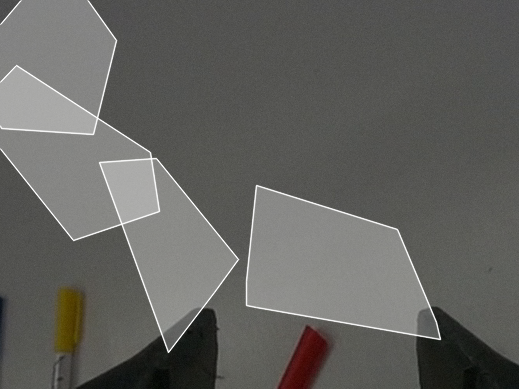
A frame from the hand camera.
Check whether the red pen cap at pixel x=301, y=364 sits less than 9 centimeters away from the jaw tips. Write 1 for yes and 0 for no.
0

